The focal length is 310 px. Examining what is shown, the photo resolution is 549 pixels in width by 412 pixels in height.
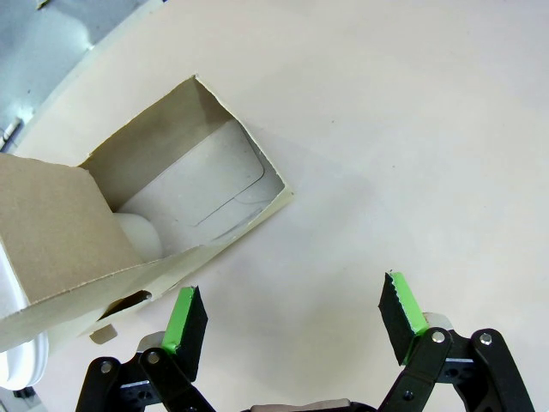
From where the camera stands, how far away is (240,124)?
0.23 metres

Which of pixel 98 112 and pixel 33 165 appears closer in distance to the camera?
pixel 33 165

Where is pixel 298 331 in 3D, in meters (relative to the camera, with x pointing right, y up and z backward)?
(0.019, -0.096, -0.234)

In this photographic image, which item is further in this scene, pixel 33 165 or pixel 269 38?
pixel 269 38

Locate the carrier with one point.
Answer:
(69,233)

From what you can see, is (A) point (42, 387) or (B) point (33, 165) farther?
(A) point (42, 387)

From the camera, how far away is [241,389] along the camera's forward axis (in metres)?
0.24

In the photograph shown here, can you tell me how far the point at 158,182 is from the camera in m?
0.26

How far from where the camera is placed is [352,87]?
238 millimetres

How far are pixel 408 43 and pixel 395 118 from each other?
0.258 feet

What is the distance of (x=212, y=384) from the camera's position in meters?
0.24

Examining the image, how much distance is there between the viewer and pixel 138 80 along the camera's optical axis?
27.1cm

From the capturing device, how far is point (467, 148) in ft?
0.72

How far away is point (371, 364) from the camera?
0.22 metres

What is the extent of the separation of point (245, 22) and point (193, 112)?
126mm

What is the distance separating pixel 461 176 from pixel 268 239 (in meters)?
0.17

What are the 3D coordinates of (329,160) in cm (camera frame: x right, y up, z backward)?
(4.3, 3.9, -23.8)
